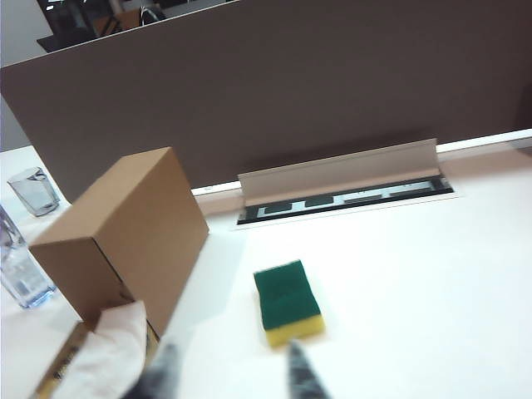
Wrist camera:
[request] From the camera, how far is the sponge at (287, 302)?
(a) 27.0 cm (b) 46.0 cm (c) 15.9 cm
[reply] b
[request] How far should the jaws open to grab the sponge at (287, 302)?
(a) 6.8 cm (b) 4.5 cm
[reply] a
